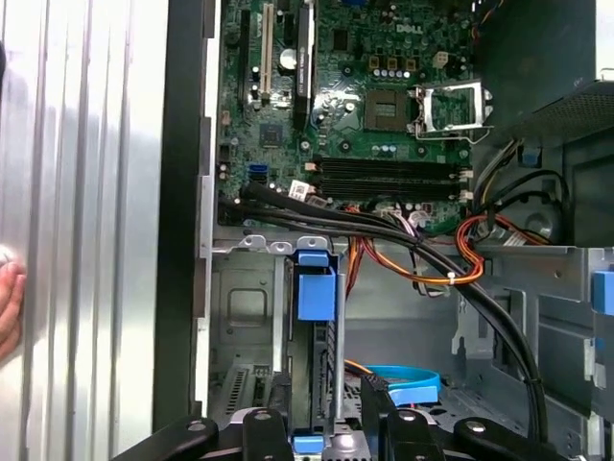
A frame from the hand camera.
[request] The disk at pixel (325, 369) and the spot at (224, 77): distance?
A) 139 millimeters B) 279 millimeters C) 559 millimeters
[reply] B
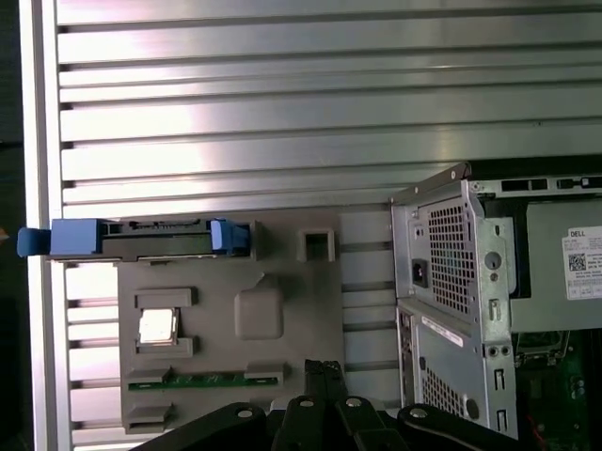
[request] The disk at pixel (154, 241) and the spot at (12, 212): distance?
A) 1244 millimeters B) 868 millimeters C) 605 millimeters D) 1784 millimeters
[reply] A
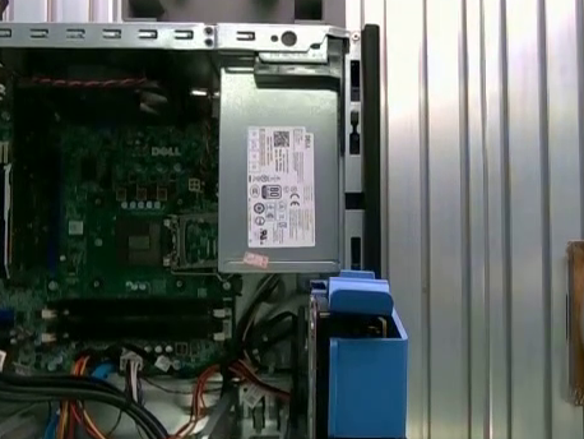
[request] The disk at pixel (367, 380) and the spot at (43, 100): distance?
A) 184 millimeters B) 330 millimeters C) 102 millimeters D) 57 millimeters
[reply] B
